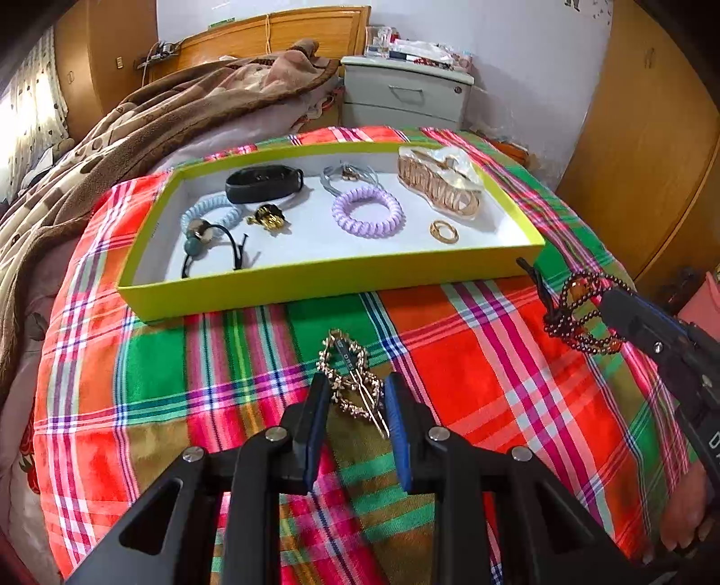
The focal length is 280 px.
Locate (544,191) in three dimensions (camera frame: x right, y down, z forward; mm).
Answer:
(238, -149, 266)

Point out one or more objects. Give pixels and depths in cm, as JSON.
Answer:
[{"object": "gold hair clip", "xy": [353, 383], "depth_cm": 12.7}]

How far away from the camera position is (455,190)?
7.26 inches

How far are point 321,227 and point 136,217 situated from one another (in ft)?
0.63

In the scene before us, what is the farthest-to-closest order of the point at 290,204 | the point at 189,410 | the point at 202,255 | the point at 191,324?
the point at 290,204 → the point at 202,255 → the point at 191,324 → the point at 189,410

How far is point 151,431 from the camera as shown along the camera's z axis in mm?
104

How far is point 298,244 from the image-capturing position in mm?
179

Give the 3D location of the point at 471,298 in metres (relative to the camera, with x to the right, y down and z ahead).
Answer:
(0.073, -0.007, 0.165)

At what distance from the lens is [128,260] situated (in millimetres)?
129

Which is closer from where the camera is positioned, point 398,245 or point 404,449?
point 404,449

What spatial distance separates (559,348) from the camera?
0.15 metres

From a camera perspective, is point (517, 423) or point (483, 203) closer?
point (517, 423)

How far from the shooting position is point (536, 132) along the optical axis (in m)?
0.87

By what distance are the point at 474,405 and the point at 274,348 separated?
108 millimetres

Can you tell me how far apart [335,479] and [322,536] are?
1.12 inches

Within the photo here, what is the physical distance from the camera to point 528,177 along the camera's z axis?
0.28m

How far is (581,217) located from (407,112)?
854 millimetres

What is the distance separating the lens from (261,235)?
18.3cm
